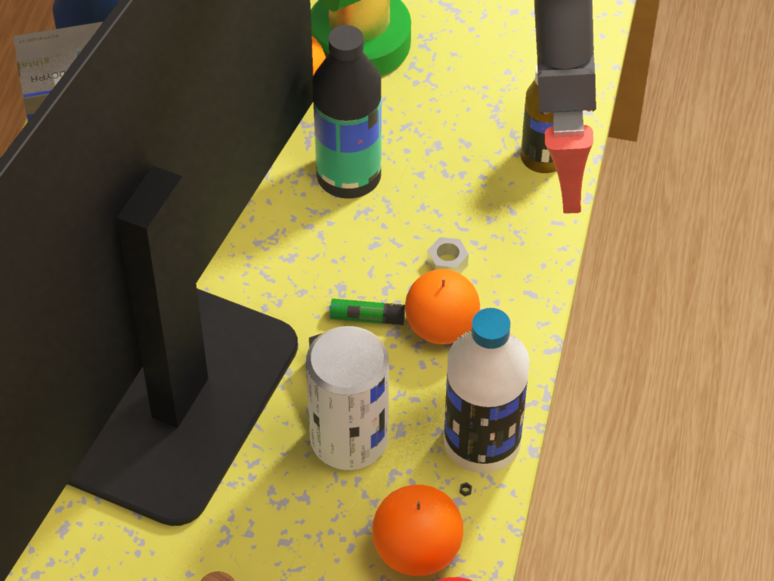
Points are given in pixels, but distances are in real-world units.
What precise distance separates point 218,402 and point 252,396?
2.9 centimetres

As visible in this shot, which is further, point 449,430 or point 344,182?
point 344,182

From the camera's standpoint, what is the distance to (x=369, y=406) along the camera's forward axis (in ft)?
5.102

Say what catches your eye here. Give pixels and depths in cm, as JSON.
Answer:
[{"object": "monitor", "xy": [134, 262], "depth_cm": 146.7}]

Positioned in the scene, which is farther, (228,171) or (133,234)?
(228,171)

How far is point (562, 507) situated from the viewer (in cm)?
249.8

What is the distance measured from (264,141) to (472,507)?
0.360 metres

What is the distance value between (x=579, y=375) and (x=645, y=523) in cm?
23.7

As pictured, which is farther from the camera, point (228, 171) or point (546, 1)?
point (228, 171)

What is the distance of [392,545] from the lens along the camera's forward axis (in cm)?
152.8

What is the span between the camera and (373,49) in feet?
6.121

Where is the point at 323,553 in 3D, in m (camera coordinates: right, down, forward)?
(-0.052, 0.213, 1.582)

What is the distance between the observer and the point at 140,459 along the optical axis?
1.623 meters

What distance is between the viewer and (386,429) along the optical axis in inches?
63.56

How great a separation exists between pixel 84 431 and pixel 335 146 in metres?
0.379

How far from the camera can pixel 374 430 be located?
62.56 inches

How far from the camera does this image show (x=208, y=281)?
1745mm

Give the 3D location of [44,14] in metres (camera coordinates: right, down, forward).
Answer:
(-0.449, -0.362, 2.564)
